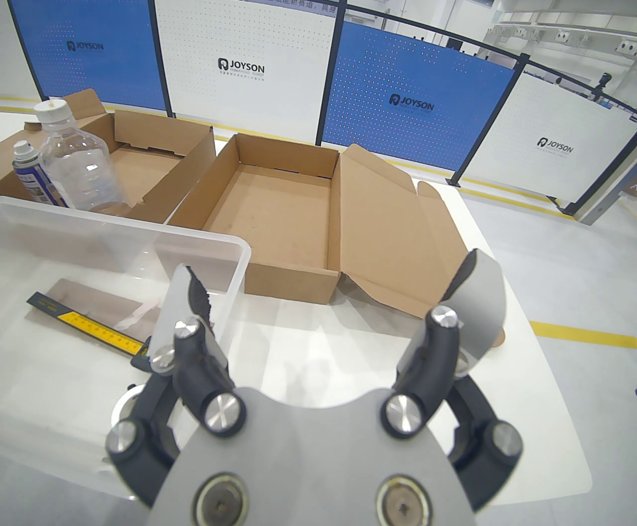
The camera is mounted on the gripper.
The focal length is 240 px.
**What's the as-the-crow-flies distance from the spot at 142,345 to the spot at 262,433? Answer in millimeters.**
255

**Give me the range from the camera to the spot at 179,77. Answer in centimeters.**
207.2

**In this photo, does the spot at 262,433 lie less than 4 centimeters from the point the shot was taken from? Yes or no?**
No.

